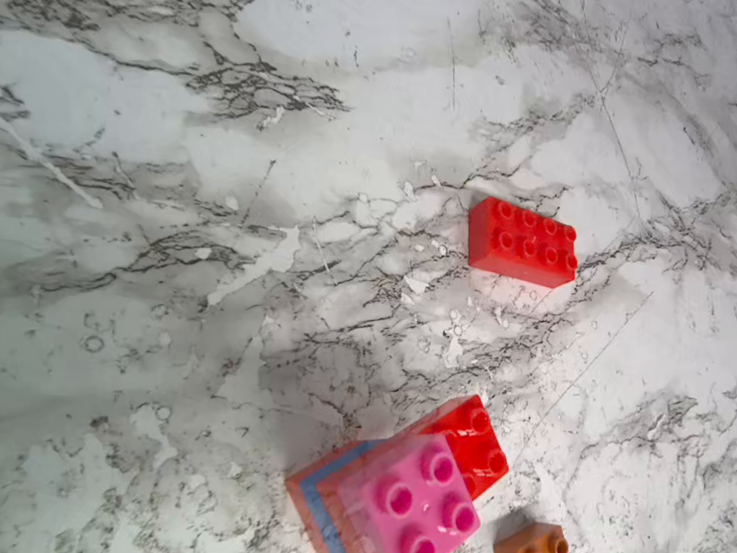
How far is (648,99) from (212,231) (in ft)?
1.116

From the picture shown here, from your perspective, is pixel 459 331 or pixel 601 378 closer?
pixel 459 331

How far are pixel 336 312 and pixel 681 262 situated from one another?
281 millimetres

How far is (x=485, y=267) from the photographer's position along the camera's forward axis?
26.1 centimetres

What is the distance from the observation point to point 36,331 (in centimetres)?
18.3

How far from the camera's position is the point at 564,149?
0.317 m

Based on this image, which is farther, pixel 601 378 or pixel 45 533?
pixel 601 378

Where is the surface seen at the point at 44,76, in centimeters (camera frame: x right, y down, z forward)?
(-10.5, -6.1, 20.5)

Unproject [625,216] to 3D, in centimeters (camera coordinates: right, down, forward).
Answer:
(17.9, -4.0, 33.1)

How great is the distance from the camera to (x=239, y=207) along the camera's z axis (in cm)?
22.0

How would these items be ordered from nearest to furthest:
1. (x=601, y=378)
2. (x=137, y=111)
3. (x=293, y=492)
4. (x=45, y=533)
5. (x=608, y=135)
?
(x=45, y=533) < (x=293, y=492) < (x=137, y=111) < (x=601, y=378) < (x=608, y=135)

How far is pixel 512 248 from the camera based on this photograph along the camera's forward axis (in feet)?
0.822

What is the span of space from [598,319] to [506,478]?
11.8cm

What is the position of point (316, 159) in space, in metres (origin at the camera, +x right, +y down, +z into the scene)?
(-0.020, -0.047, 0.240)

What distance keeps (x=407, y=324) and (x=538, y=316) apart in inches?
3.39

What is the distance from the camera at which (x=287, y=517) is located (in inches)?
7.72

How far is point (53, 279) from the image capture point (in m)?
0.189

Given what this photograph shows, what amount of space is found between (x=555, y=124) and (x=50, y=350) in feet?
0.927

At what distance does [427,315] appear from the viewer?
24.4cm

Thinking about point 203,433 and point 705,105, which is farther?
point 705,105

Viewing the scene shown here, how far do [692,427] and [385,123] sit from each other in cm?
28.1

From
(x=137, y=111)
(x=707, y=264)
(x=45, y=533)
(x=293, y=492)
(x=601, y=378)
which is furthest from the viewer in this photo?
(x=707, y=264)

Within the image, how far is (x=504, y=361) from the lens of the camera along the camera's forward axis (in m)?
0.258
